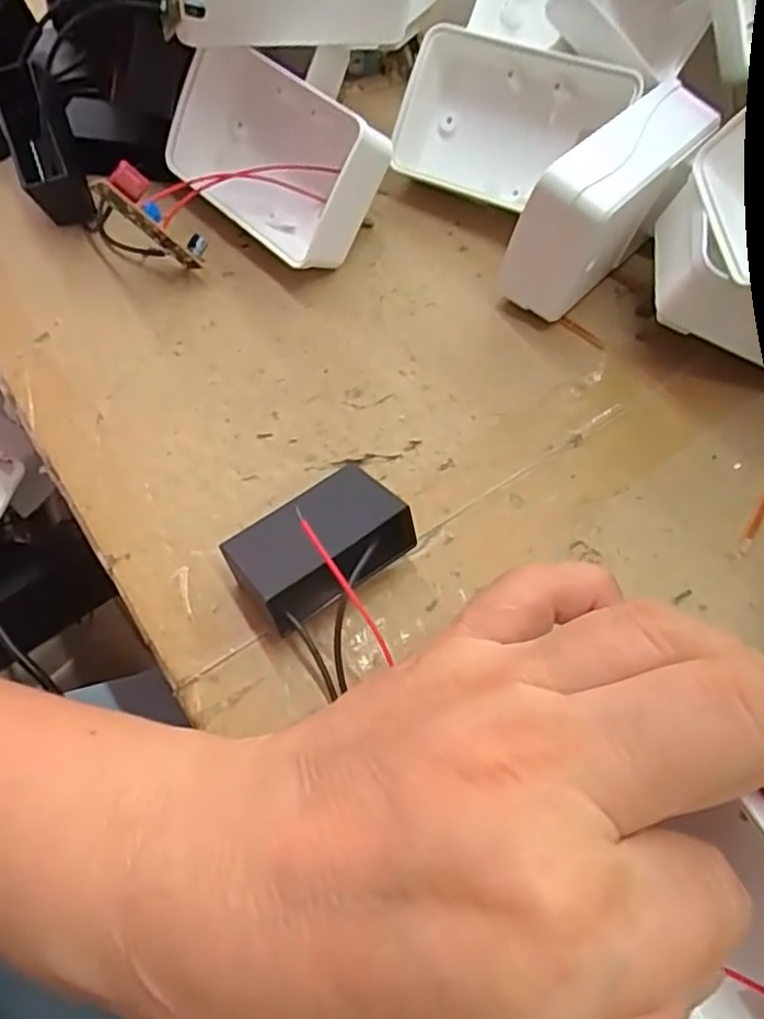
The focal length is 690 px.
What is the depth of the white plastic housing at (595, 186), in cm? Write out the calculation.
Edges: (678, 80), (516, 306)
Physical size: about 10.3 cm
Size in the image = sqrt((678 - 516)^2 + (306 - 80)^2) = 278 px
Distance = focal length * physical size / size in the image = 690 * 10.3 / 278 = 25.6 cm
